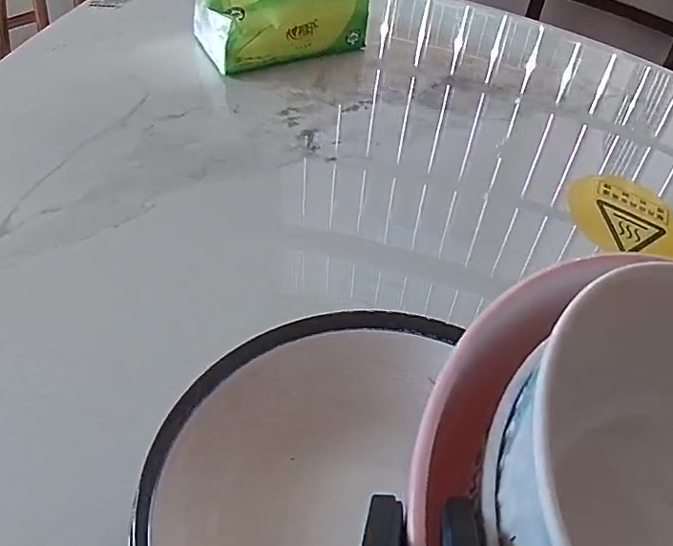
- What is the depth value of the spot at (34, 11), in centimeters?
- Looks like 121.5 centimeters.
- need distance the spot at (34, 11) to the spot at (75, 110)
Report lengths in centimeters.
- About 107.6 centimeters apart.
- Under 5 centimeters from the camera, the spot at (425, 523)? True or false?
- false
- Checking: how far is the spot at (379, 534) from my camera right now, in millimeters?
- Approximately 102 millimeters.
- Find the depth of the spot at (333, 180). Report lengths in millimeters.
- Maybe 390 millimeters.
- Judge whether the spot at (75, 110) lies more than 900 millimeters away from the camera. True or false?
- false
